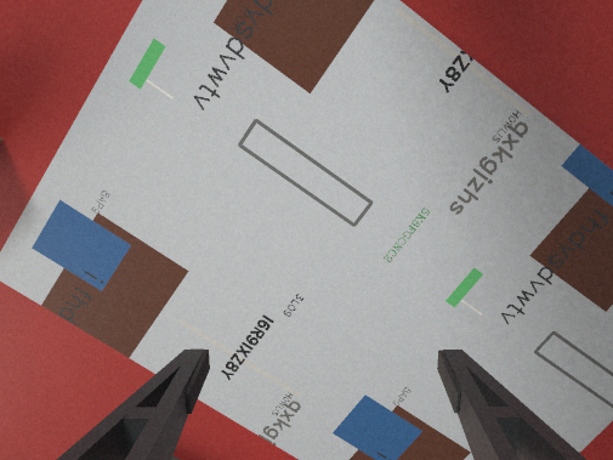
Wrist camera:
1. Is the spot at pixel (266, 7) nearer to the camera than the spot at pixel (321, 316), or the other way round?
the spot at pixel (266, 7)
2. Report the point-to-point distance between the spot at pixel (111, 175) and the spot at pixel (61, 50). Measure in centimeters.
5.5 cm
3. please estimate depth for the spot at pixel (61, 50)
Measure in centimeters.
21.7 cm
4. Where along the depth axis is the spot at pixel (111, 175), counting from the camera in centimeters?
23.1 cm
